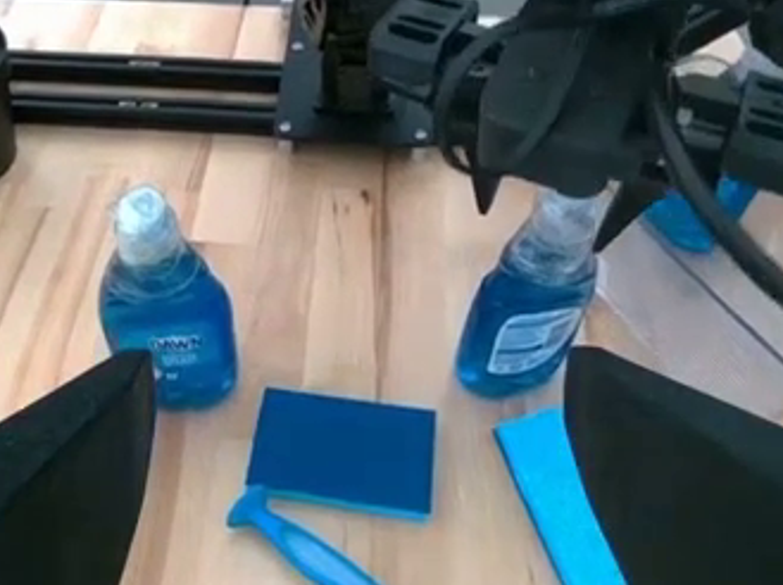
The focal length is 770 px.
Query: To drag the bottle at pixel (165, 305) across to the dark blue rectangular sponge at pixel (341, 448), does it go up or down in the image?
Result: Down
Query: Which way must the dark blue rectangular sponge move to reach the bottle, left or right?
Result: Left
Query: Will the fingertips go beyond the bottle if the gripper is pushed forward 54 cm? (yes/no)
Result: Yes
